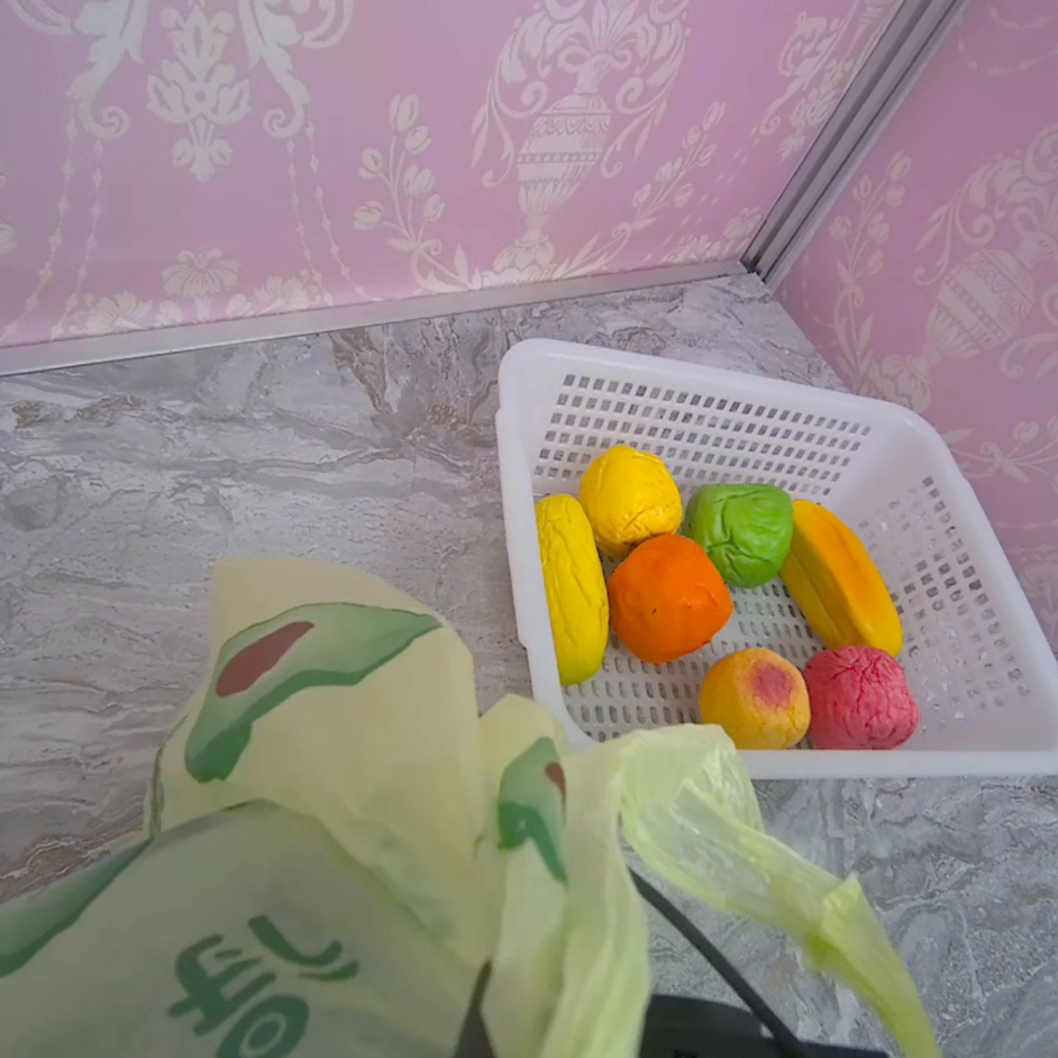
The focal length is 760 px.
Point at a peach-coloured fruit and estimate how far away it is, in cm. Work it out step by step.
Location: (754, 700)
Opposite edges: (699, 699), (808, 699)
Apparent size = 808 - 699 = 109 px
Physical size ≈ 6.3 cm
Distance from the camera = focal length × physical size / apparent size = 760 × 6.3 / 109 = 43.9 cm
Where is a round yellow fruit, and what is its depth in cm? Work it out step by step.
Location: (627, 498)
Opposite edges: (606, 452), (648, 538)
Apparent size = √((648 - 606)² + (538 - 452)²) = 96 px
Physical size ≈ 5.9 cm
Distance from the camera = focal length × physical size / apparent size = 760 × 5.9 / 96 = 46.7 cm
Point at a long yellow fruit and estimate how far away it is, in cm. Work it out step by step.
Location: (571, 590)
Opposite edges: (560, 495), (590, 678)
Apparent size = √((590 - 560)² + (678 - 495)²) = 185 px
Physical size ≈ 11.2 cm
Distance from the camera = focal length × physical size / apparent size = 760 × 11.2 / 185 = 46.0 cm
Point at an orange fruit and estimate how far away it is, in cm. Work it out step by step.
Location: (669, 599)
Opposite edges: (615, 633), (714, 567)
Apparent size = √((714 - 615)² + (633 - 567)²) = 119 px
Physical size ≈ 7.1 cm
Distance from the camera = focal length × physical size / apparent size = 760 × 7.1 / 119 = 45.3 cm
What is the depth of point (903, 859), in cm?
49.5
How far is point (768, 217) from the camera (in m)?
0.812
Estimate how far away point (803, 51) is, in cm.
64.1
